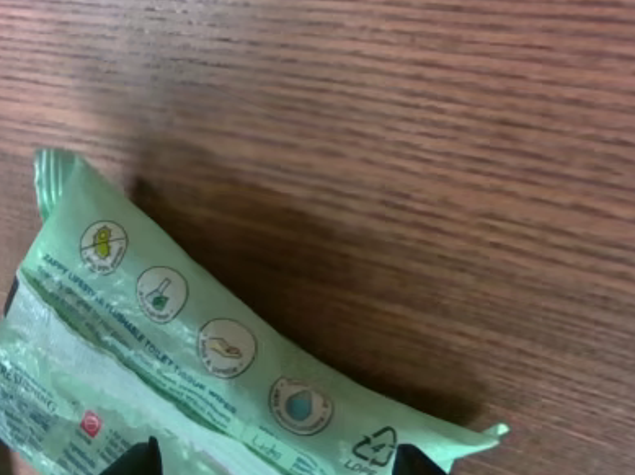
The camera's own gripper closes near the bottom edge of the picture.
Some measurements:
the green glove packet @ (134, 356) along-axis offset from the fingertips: 2.7cm
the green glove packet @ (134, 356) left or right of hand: left
